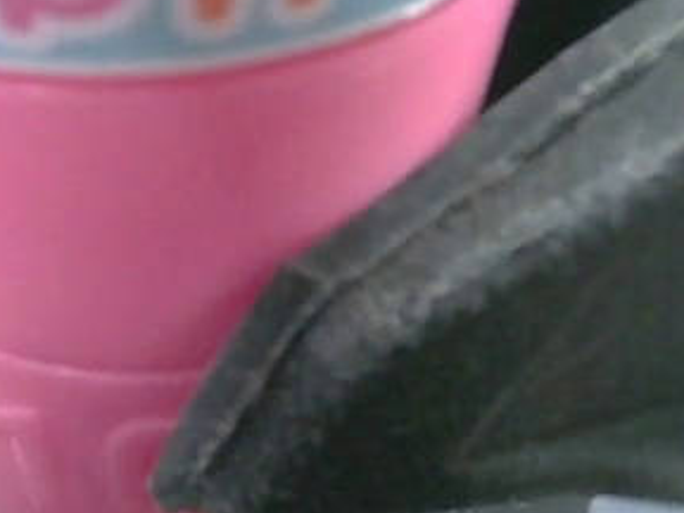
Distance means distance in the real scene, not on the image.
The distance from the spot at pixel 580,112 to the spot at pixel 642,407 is 2 cm.
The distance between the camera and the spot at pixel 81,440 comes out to 6 cm.
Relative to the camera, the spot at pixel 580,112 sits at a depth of 4 cm.
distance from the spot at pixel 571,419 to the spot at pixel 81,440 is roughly 3 cm
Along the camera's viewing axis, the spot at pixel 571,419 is 5 cm out.
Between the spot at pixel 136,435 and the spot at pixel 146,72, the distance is 3 cm.
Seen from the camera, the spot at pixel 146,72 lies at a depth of 4 cm.
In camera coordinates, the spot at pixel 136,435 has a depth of 6 cm.
